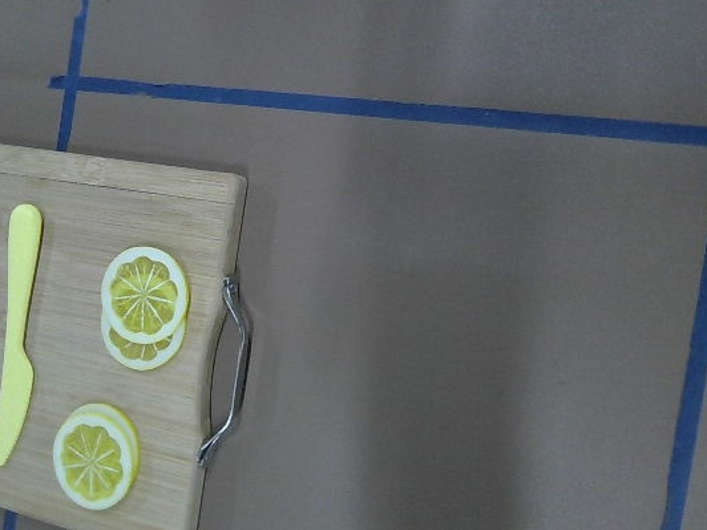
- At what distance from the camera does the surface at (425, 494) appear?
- roughly 35.3 cm
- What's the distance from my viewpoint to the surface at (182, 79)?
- roughly 38.7 cm
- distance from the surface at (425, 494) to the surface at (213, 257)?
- roughly 18.4 cm
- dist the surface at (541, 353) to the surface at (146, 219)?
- roughly 24.4 cm
